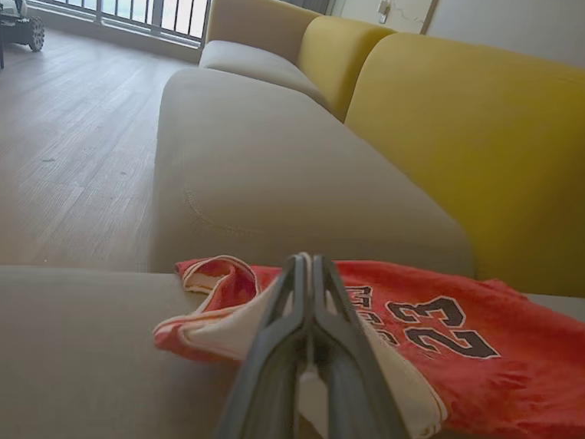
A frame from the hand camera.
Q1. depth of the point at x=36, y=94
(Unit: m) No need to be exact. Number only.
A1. 1.74

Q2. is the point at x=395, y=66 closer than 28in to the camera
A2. no

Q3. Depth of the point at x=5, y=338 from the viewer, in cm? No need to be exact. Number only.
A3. 25

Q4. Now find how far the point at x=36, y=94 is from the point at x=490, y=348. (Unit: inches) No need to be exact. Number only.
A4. 81

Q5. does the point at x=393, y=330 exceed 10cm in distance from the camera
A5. yes

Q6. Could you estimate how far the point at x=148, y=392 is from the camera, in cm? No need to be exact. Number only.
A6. 23

